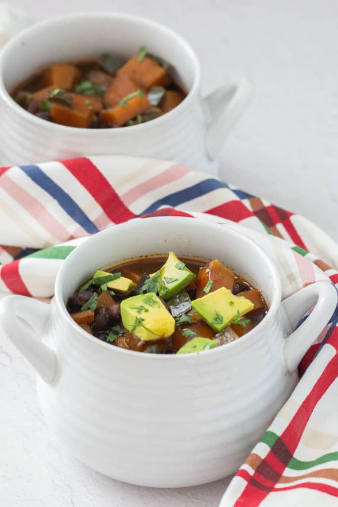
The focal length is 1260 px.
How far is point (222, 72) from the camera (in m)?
0.917
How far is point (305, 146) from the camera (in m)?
0.836
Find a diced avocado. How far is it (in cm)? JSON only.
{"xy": [221, 308], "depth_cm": 58.2}
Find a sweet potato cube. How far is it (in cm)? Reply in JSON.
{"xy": [145, 72], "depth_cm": 78.6}
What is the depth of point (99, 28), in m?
0.818
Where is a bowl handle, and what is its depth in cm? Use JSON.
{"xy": [225, 113], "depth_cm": 75.8}
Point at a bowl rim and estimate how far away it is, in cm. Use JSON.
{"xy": [178, 356], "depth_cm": 54.0}
